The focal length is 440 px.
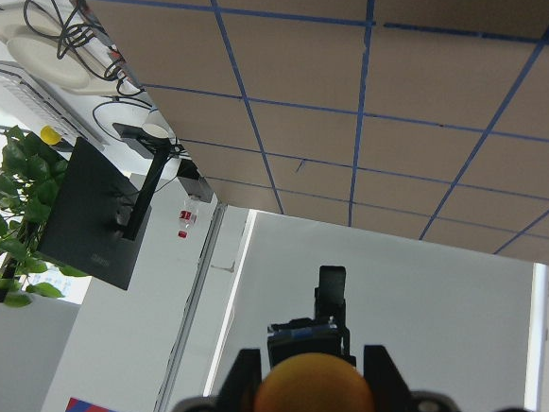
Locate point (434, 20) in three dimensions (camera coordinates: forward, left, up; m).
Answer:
(0.616, -0.223, 0.259)

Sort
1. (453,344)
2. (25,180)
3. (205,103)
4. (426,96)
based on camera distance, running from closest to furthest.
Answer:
(426,96), (205,103), (453,344), (25,180)

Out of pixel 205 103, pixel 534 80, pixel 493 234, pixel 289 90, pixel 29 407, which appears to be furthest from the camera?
pixel 29 407

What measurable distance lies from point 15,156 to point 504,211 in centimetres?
264.4

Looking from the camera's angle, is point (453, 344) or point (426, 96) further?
point (453, 344)

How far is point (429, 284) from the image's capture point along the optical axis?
2.46 meters

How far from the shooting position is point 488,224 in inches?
48.12

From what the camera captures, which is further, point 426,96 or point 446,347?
point 446,347

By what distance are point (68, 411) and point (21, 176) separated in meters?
1.41

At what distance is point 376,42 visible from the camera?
0.68 meters

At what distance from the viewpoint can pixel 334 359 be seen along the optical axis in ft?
0.49

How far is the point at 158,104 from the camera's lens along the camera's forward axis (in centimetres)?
99.9

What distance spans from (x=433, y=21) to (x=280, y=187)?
0.75m

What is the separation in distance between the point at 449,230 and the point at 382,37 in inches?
31.78

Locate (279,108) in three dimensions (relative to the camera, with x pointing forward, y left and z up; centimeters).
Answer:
(90.9, -1.0, 20.1)

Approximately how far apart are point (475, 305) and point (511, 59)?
2.04 m

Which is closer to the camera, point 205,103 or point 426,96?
point 426,96

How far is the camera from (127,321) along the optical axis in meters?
2.54

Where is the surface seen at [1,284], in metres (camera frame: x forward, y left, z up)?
(2.668, 1.668, -0.482)

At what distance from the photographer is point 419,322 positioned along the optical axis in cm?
240.2

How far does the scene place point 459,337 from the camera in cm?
234.3

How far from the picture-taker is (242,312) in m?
2.57

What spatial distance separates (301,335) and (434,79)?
654mm
